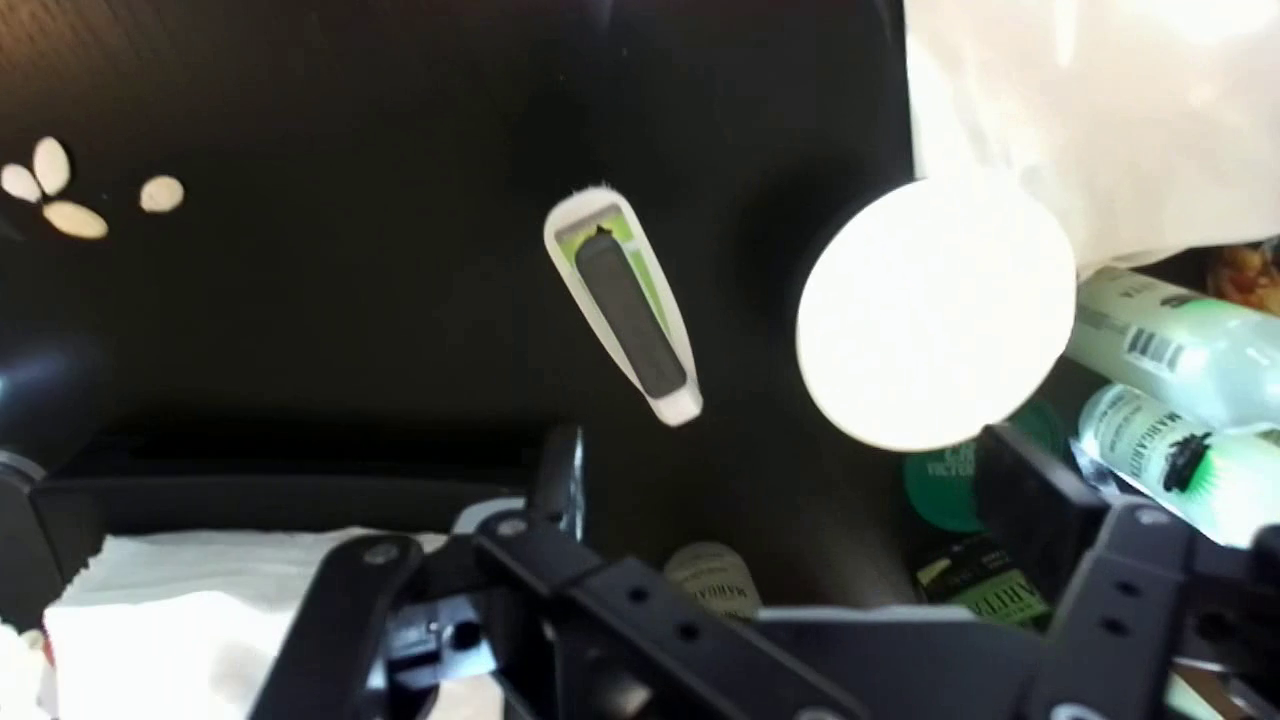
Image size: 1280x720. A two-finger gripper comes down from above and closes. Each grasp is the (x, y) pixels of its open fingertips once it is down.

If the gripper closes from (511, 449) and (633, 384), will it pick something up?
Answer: No

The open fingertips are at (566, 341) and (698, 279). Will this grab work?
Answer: Yes

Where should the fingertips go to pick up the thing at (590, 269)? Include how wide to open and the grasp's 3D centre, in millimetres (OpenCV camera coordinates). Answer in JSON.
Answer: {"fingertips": [[572, 337], [687, 274]], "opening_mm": 54, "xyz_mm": [-6, -24, 300]}

